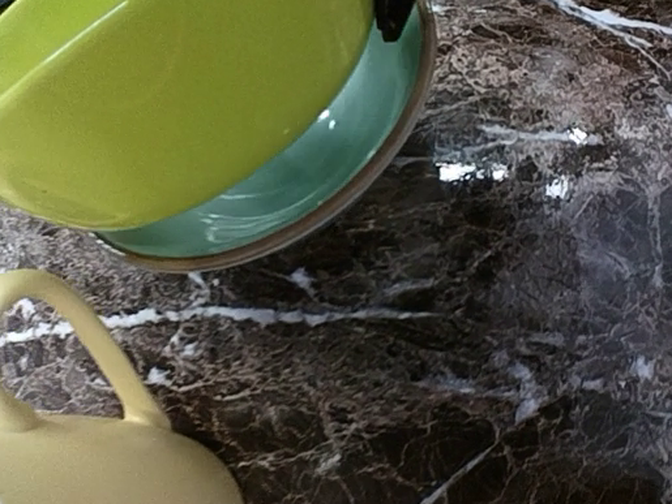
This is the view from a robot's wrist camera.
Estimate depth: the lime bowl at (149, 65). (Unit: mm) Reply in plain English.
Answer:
46 mm from the camera.
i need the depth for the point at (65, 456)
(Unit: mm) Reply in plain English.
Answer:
79 mm or so.
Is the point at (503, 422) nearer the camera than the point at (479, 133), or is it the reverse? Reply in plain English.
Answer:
The point at (503, 422) is the nearer one.
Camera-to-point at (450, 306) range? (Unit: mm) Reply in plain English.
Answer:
It's roughly 143 mm from the lens.
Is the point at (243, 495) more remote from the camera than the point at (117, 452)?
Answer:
Yes
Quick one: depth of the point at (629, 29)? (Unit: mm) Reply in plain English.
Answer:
151 mm.
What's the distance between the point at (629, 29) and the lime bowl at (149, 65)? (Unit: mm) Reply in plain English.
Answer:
Roughly 199 mm.
